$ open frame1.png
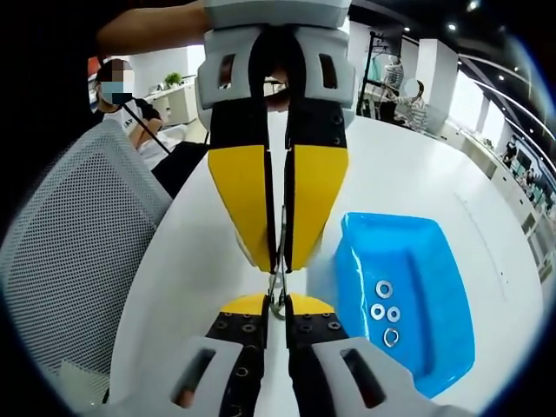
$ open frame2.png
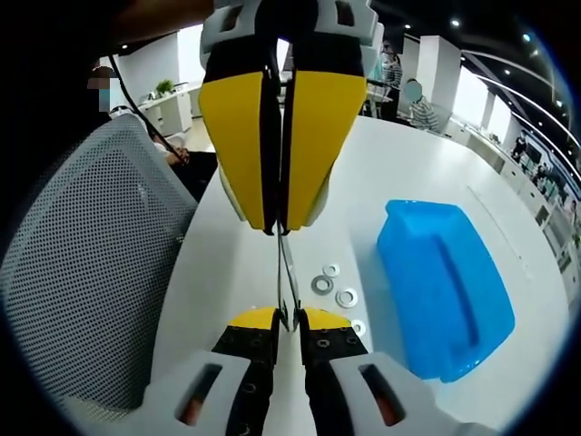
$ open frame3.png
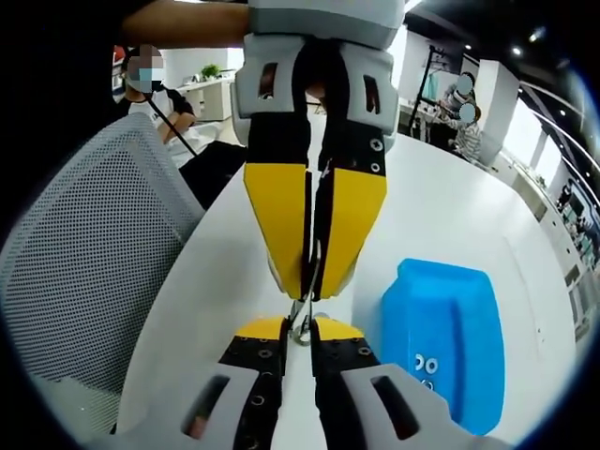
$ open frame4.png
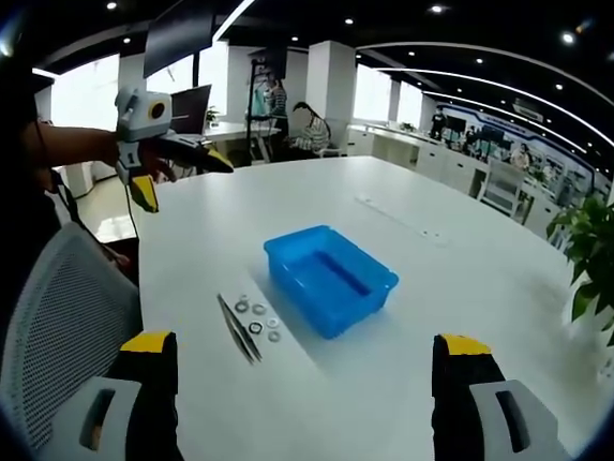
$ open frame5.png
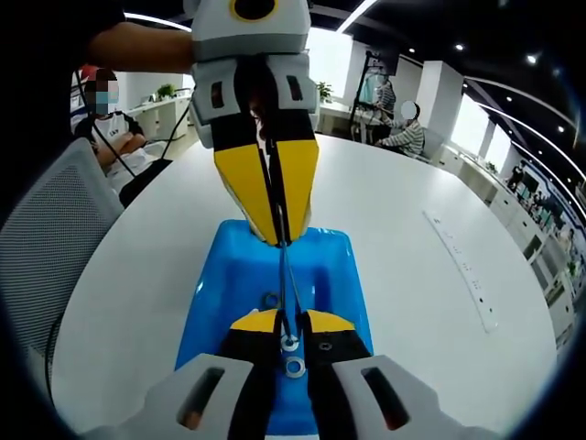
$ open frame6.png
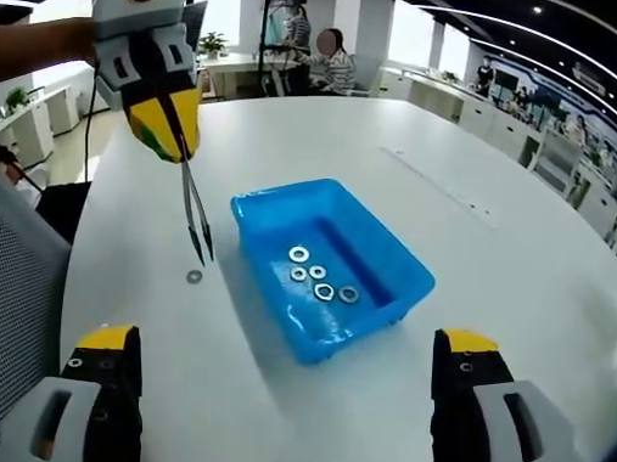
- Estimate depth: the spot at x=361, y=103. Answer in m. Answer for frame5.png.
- 1.487 metres
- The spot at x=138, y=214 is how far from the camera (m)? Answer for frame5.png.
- 0.231 metres
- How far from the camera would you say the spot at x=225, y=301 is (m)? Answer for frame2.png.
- 0.146 metres
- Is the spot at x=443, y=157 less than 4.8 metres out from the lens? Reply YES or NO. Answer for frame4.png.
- YES
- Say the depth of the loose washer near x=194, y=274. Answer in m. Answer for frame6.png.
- 0.229 metres
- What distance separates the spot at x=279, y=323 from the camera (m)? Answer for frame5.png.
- 0.093 metres
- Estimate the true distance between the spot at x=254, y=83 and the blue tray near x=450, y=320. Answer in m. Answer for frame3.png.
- 0.255 metres
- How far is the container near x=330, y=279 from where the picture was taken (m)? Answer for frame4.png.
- 0.348 metres
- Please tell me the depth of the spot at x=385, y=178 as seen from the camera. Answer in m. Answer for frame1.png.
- 0.294 metres
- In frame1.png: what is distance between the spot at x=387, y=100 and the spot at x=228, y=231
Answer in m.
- 2.267 metres
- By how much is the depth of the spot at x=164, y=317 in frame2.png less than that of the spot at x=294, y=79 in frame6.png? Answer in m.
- 2.024 metres
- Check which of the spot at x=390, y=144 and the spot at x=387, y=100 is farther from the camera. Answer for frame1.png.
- The spot at x=387, y=100
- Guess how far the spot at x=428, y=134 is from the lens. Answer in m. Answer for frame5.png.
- 1.645 metres
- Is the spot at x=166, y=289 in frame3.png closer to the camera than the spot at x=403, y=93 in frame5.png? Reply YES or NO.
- YES
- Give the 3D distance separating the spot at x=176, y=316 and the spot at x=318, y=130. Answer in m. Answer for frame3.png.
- 0.500 metres
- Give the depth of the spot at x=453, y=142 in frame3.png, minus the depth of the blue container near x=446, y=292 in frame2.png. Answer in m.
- 1.395 metres
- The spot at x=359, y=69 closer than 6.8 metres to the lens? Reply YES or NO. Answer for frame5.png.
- YES
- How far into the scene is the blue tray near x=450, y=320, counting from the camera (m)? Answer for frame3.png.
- 0.152 metres
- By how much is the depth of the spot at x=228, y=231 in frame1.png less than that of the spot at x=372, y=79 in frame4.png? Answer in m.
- 4.152 metres
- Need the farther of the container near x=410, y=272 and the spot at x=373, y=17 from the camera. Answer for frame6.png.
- The spot at x=373, y=17
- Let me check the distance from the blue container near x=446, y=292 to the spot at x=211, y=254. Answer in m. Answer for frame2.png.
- 0.253 metres
